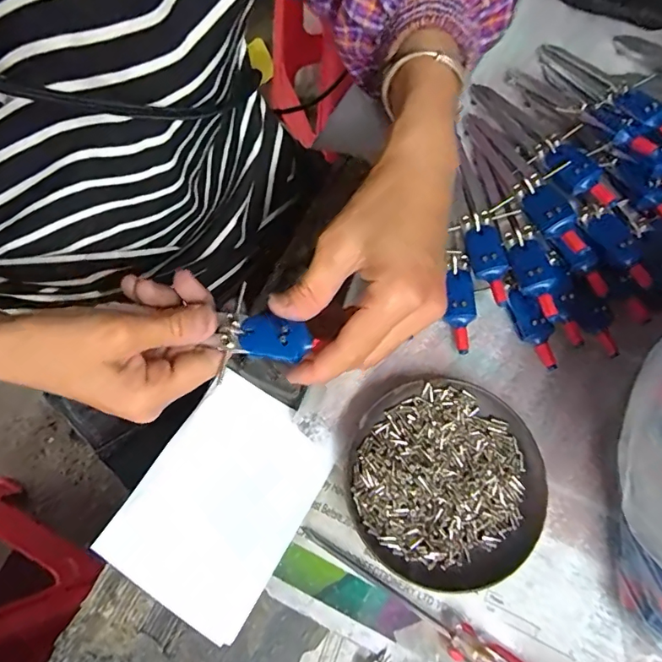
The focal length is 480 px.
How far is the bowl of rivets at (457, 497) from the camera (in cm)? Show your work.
Opposite edges: (448, 377), (448, 593)
True size ~ 13.0 cm
Size in the image = 593 - 377 = 216 px
Distance from the camera = focal length * true size / size in the image = 480 * 13.0 / 216 = 28.9 cm
